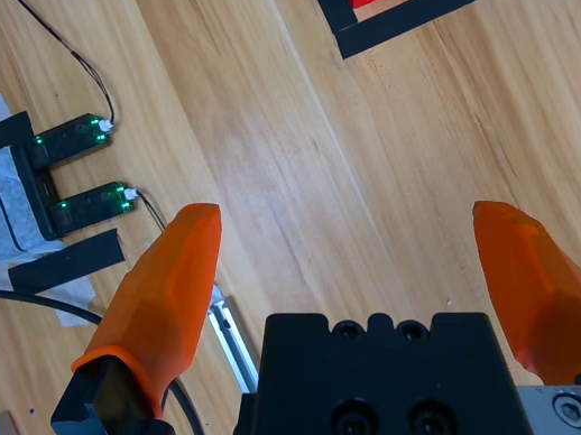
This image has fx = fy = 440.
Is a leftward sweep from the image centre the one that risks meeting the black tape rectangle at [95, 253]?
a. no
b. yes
b. yes
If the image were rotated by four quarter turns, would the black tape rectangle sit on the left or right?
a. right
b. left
b. left
